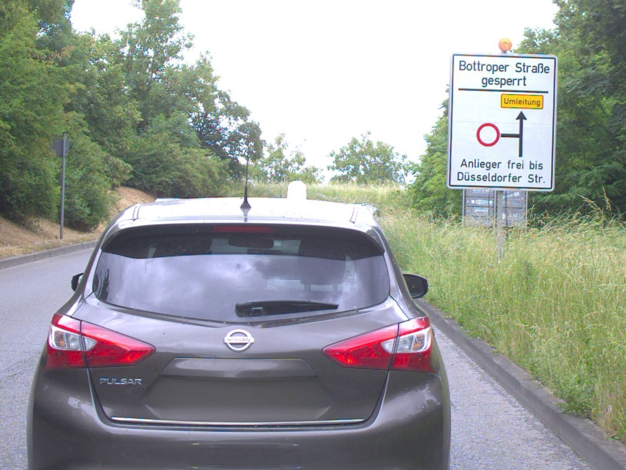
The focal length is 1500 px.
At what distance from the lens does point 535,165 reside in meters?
22.1

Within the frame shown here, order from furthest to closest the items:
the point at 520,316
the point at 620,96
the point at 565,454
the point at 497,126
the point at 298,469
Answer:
1. the point at 620,96
2. the point at 497,126
3. the point at 520,316
4. the point at 565,454
5. the point at 298,469

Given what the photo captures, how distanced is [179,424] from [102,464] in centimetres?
33

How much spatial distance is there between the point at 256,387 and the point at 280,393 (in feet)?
0.36

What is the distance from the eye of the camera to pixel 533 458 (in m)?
9.05

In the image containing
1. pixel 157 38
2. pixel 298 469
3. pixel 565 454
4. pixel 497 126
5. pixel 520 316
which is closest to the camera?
pixel 298 469

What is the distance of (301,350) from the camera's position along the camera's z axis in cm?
580

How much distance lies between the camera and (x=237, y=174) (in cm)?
7566

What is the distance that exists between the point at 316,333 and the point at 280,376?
231 millimetres

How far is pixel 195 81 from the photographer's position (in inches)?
3009

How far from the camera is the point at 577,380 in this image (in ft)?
32.1

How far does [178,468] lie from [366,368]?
0.82 metres

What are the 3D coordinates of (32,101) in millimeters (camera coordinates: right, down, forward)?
(-6299, -2973, 33773)

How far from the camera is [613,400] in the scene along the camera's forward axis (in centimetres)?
901

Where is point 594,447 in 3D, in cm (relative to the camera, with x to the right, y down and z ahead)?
(166, 124, 883)

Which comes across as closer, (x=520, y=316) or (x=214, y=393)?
(x=214, y=393)

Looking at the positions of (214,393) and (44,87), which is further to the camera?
(44,87)

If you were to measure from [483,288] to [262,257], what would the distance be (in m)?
11.2

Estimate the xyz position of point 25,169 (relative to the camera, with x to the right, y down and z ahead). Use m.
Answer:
(-6.80, -1.53, 35.61)

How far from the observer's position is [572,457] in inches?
357

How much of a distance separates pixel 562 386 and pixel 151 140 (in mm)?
62927

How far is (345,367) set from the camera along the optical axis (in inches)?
230

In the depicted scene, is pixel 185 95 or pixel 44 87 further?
pixel 185 95
